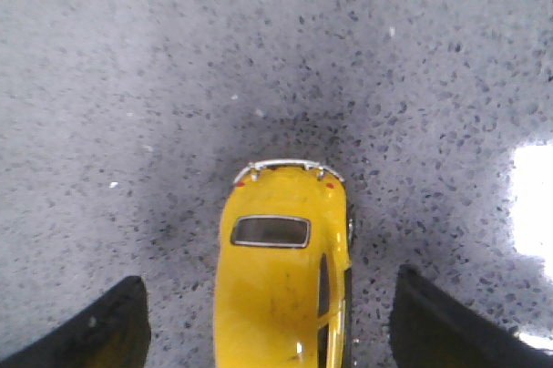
**Question:** Fingertips to the yellow beetle at (281, 287), what's the distance?
**Answer:** The gap is 1.5 cm.

